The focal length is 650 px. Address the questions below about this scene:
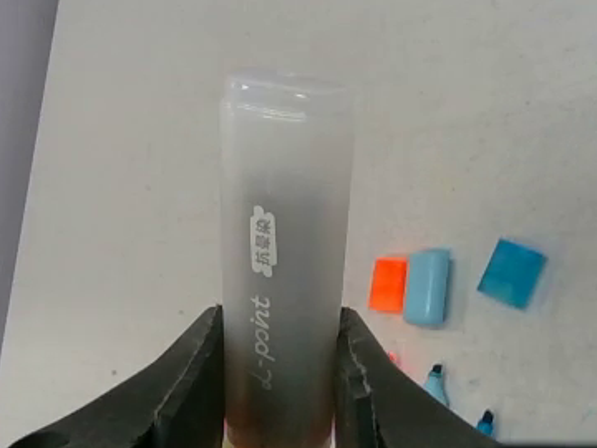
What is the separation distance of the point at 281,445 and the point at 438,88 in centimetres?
31.2

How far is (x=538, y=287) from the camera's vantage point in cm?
32.8

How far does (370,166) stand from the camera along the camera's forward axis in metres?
0.423

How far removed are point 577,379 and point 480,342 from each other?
2.15 inches

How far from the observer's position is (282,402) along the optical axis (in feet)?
0.409

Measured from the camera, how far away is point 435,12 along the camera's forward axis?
1.356 feet

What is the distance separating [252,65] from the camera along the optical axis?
534mm

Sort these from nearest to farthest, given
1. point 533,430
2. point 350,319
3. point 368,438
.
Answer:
1. point 368,438
2. point 350,319
3. point 533,430

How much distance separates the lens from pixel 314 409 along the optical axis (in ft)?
0.415

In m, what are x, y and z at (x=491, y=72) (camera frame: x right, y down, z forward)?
(0.111, -0.087, 0.375)

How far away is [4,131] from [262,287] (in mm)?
807

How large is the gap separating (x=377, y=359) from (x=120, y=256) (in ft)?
1.760

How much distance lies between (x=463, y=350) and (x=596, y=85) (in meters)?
0.154

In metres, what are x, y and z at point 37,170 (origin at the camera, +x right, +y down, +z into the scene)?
(-0.314, -0.064, 0.789)

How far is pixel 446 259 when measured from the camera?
1.173 feet

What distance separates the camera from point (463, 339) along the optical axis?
1.151ft

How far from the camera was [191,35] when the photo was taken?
0.608 meters

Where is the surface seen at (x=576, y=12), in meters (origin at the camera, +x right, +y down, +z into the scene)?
(0.148, -0.113, 0.347)

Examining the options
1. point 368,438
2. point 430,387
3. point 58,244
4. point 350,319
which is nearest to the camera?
point 368,438

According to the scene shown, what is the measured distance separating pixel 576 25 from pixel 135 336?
42.2cm

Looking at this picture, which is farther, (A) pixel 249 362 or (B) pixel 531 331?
(B) pixel 531 331

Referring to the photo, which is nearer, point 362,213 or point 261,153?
point 261,153

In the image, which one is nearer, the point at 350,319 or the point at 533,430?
the point at 350,319
